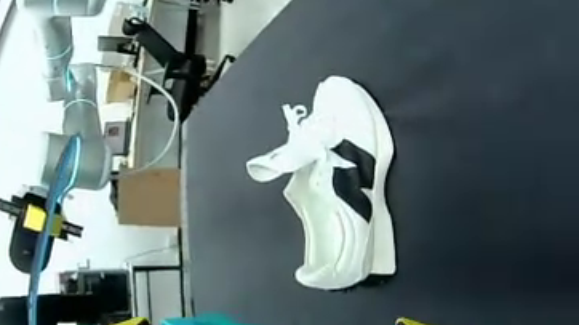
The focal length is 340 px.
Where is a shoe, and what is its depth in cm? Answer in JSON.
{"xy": [335, 156], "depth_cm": 40.4}
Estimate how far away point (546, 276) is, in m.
0.238
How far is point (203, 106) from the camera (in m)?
1.066
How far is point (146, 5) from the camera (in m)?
3.424
